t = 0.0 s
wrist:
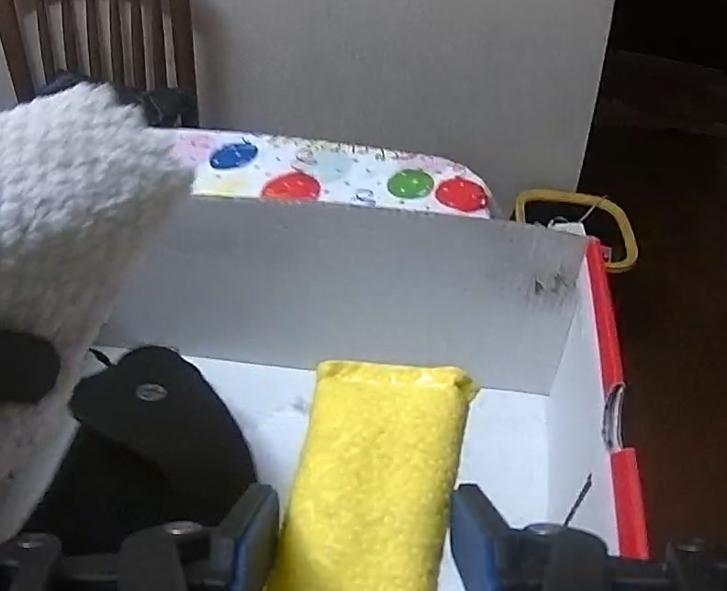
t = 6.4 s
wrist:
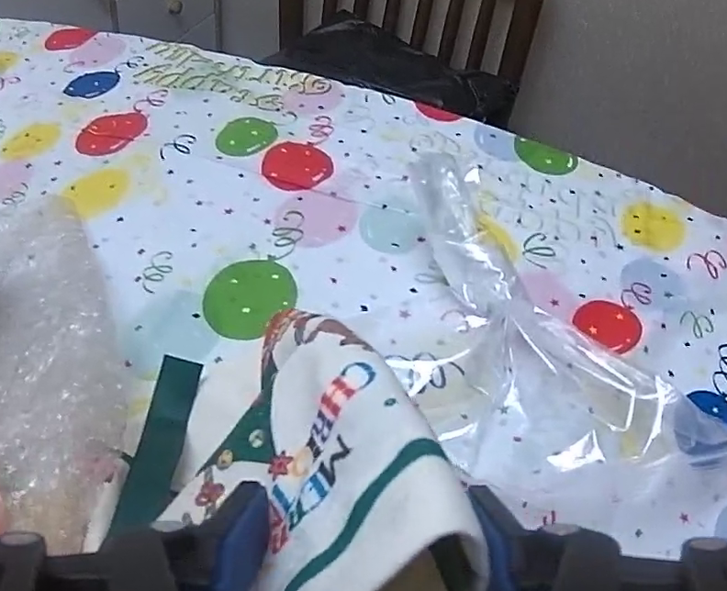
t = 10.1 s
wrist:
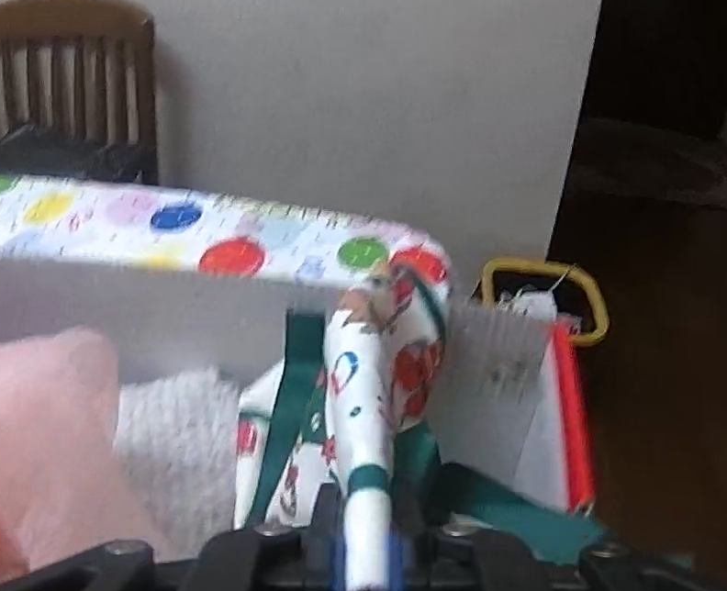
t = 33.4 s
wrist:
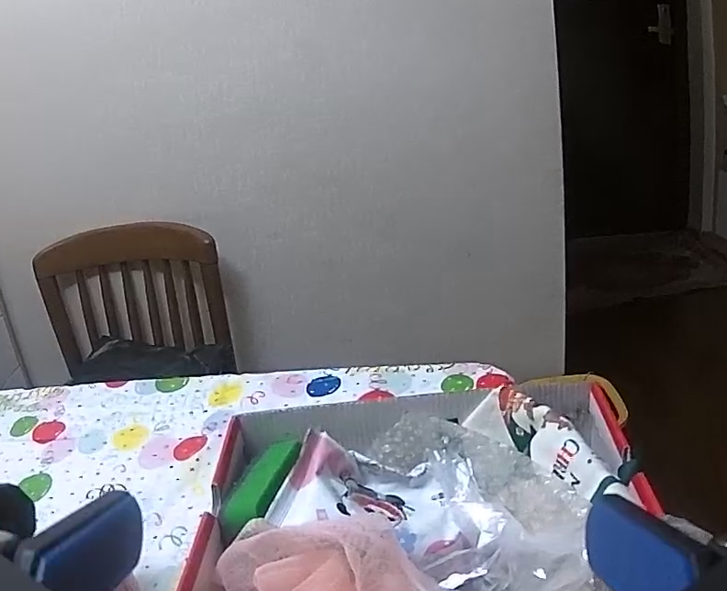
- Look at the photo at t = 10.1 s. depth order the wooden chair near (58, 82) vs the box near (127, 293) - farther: the wooden chair
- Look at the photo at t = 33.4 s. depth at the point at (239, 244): 1.423 meters
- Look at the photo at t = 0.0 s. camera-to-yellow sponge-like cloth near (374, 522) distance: 0.138 meters
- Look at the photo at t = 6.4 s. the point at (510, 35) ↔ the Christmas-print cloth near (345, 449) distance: 0.915 meters
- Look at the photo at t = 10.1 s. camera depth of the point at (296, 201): 1.292 meters
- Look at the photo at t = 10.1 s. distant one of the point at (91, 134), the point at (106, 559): the point at (91, 134)
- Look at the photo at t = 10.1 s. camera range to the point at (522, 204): 1.270 meters
